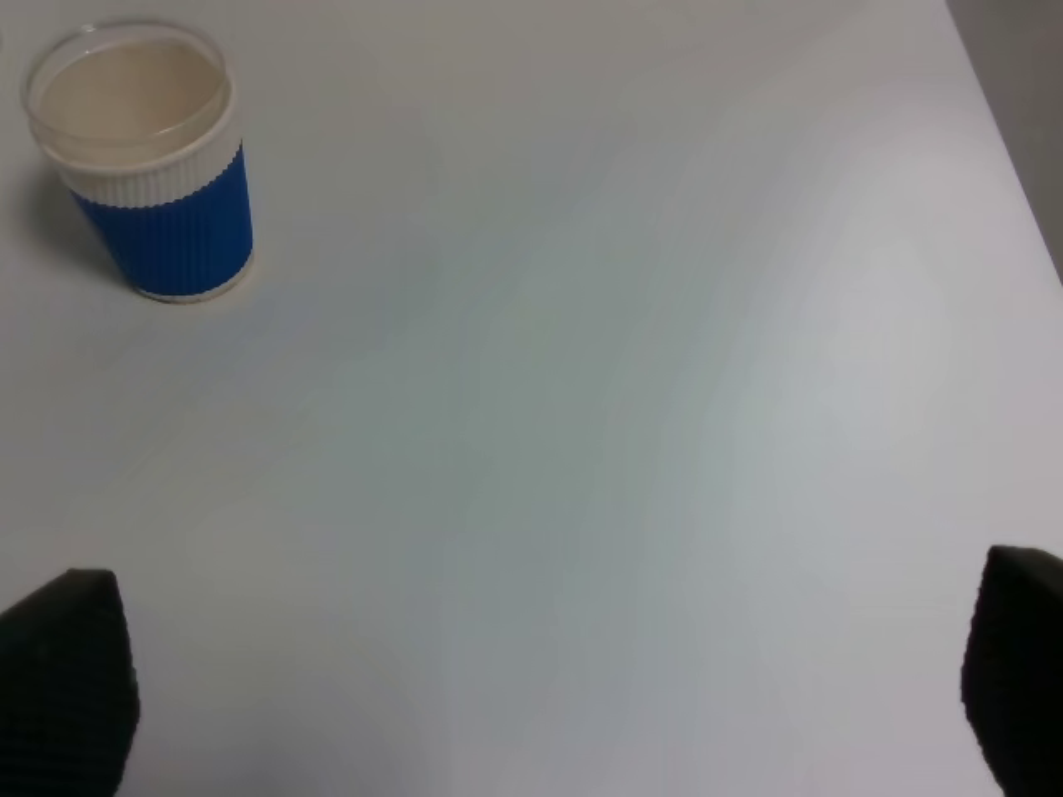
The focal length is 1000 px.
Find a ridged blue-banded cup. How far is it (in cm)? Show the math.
Location: (130, 98)
Endpoints: (80, 205), (236, 104)
Span in the image = sqrt((236 - 80)**2 + (205 - 104)**2) = 186 px
Actual span ~ 7.1 cm
Distance = focal length * actual span / span in the image = 1000 * 7.1 / 186 = 38.2 cm
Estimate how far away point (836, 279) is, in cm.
46.0
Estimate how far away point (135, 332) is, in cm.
42.4
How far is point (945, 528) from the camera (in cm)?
38.5
